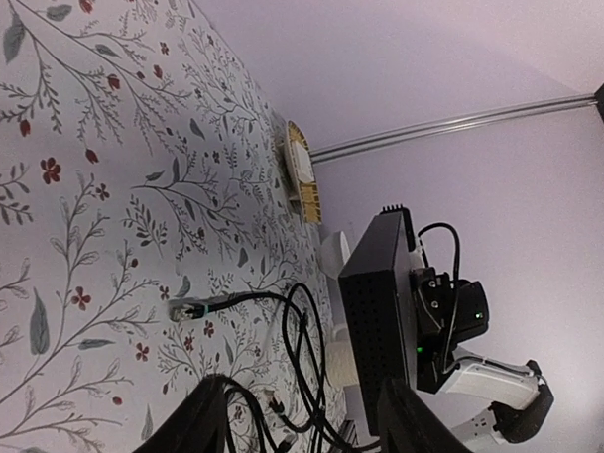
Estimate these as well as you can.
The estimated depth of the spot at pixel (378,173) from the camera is 909 mm.
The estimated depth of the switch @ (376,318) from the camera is 150 mm.
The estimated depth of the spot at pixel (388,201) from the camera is 887 mm.
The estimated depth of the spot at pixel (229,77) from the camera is 475 mm.
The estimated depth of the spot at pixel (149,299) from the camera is 231 mm.
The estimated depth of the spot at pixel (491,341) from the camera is 736 mm.
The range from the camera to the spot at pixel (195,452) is 69 mm.
